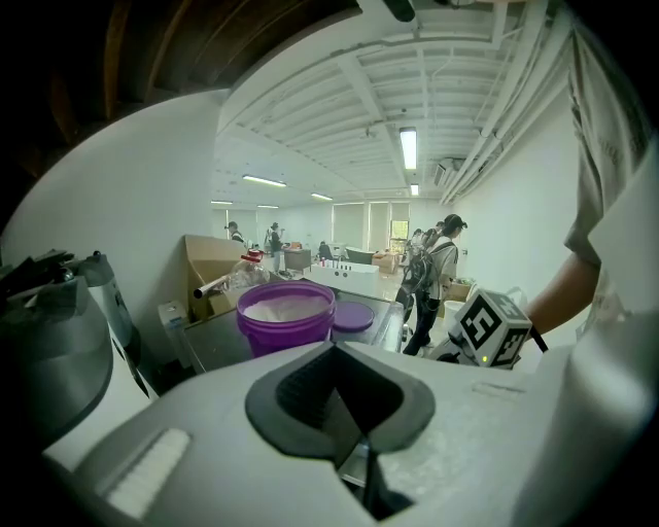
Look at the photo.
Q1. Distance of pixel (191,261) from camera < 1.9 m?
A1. Yes.

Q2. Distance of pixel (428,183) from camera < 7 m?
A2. Yes.

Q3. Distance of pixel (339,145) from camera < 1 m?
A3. No.

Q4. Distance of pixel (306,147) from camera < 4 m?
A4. Yes.

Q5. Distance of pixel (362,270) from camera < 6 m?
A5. Yes.

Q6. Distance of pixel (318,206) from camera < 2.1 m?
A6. No.

